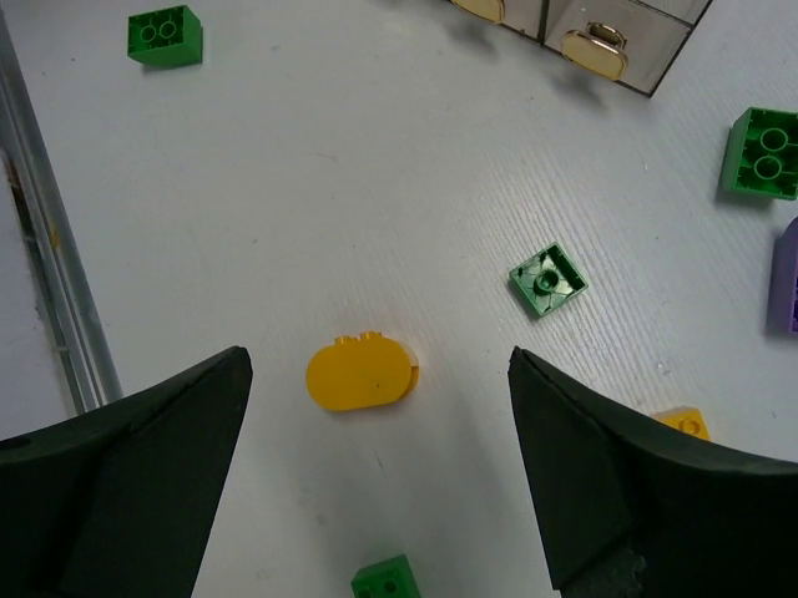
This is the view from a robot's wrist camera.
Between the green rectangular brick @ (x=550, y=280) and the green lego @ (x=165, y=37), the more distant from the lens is the green lego.
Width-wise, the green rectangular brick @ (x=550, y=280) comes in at 3 centimetres.
